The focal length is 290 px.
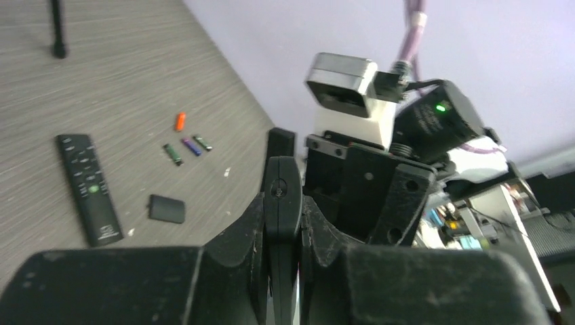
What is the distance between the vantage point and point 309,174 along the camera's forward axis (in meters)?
0.248

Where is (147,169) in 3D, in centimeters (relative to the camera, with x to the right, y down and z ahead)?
(-21.9, 1.0, 45.6)

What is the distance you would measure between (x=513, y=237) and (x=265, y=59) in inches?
34.74

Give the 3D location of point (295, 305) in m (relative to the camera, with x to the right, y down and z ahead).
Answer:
(0.003, 0.059, 0.122)

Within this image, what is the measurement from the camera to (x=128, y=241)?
388mm

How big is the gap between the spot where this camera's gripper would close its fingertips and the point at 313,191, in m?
0.098

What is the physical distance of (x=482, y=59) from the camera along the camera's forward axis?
651 millimetres

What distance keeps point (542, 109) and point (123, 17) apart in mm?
922

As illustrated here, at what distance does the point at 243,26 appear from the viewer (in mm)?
753

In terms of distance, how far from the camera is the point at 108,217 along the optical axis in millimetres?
368

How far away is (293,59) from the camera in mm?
760

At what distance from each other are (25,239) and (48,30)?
0.312 meters

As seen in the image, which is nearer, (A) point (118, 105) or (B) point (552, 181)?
(A) point (118, 105)

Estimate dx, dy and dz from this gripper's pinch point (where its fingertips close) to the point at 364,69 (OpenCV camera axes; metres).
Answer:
(0.050, -0.076, 0.030)

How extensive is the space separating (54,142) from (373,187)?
394 mm

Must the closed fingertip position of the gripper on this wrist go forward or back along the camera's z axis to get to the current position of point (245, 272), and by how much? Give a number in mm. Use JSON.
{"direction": "back", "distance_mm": 92}

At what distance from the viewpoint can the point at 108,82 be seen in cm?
46.8

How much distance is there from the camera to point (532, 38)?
0.608 metres

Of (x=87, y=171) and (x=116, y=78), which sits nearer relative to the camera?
(x=87, y=171)

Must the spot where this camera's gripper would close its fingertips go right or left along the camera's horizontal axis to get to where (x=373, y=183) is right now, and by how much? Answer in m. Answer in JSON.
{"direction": "right", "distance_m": 0.064}

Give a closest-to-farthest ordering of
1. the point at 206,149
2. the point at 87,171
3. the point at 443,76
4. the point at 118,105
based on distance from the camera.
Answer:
the point at 87,171 < the point at 118,105 < the point at 206,149 < the point at 443,76

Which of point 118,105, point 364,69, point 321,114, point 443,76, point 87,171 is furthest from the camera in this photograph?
point 443,76

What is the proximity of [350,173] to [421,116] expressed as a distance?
0.089 m

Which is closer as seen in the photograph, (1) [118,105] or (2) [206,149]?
(1) [118,105]

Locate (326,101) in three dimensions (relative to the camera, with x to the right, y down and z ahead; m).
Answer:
(0.028, -0.044, 0.210)

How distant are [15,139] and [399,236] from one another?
425mm

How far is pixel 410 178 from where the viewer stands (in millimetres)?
181
